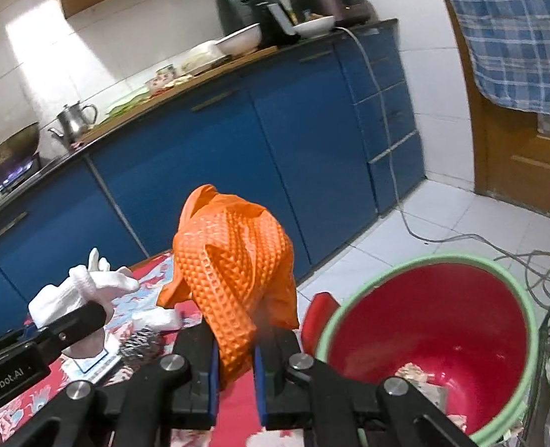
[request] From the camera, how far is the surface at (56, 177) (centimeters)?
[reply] 60.2 centimeters
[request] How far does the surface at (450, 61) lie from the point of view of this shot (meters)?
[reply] 0.946 meters
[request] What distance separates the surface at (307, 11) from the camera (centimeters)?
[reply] 98.8 centimeters
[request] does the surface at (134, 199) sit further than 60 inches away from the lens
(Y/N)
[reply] N
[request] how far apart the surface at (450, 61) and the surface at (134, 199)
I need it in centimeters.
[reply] 123.9 centimeters
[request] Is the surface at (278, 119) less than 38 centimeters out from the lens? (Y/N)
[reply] N
